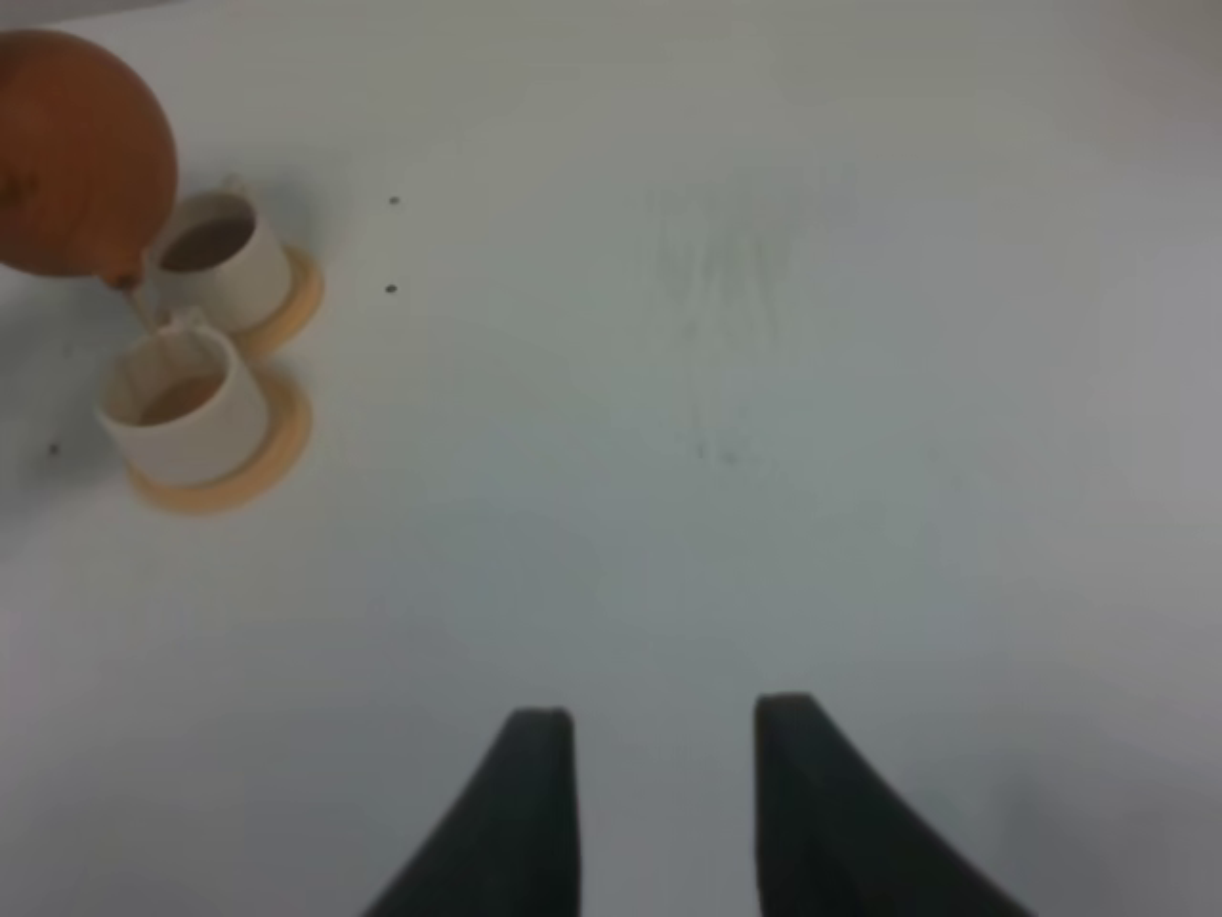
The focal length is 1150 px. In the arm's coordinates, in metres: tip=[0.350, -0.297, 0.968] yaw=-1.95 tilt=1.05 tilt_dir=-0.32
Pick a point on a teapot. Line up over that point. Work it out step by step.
Teapot: at (75, 153)
Spot straight below the gripper: below the picture
Gap right in the picture ~ -0.203 m
Gap up in the picture ~ 0.285 m
Picture right, in the arm's axes = (cos(yaw), sin(yaw)) = (cos(-1.95), sin(-1.95)) = (-0.370, -0.929)
Picture up, in the arm's axes = (-sin(yaw), cos(yaw)) = (0.929, -0.370)
Move = gap right * picture right + gap up * picture up = -0.203 * (-0.370, -0.929) + 0.285 * (0.929, -0.370) = (0.340, 0.083) m
Target = tip + move = (0.350, -0.297) + (0.340, 0.083) = (0.690, -0.214) m
Distance to move = sqrt(0.340**2 + 0.083**2) = 0.350 m
Lined up before moving (within 0.02 m)? 0.350 >= 0.02, so no
